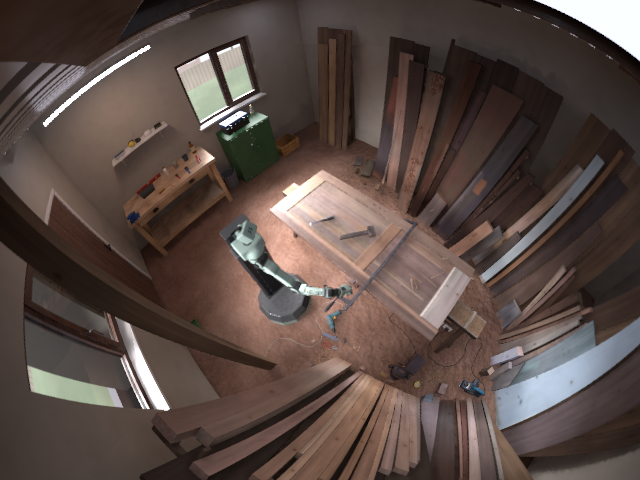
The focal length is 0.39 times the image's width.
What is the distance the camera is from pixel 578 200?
137.4 cm

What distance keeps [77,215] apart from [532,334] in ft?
16.551

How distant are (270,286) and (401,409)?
169.1 centimetres

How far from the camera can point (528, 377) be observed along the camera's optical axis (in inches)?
62.44

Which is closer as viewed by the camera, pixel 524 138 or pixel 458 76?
pixel 524 138

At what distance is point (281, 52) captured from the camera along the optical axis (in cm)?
328.5

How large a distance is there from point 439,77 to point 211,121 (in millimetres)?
3178

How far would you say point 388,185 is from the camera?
358.6 cm

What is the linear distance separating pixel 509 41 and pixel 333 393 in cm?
357.1

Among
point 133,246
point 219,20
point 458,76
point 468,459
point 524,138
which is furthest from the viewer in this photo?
point 133,246

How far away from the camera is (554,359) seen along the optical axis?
138.8 cm

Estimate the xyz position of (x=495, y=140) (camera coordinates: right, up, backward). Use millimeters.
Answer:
(1777, 1008, -1958)

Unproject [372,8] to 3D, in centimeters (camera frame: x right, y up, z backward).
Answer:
(67.4, 297.3, -218.4)

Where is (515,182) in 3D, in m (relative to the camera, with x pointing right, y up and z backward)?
(2.004, 0.589, -1.970)

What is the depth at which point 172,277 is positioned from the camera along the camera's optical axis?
3150 mm

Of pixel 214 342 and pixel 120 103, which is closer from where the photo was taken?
pixel 214 342

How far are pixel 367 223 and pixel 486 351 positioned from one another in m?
1.989

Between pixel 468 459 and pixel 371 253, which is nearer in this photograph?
pixel 468 459

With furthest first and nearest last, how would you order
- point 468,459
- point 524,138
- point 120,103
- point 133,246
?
point 133,246
point 120,103
point 524,138
point 468,459

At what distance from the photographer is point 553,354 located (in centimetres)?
142.4

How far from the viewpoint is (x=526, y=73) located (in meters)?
1.519

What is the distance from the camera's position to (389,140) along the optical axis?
10.164ft

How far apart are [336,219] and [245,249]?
3.650 feet
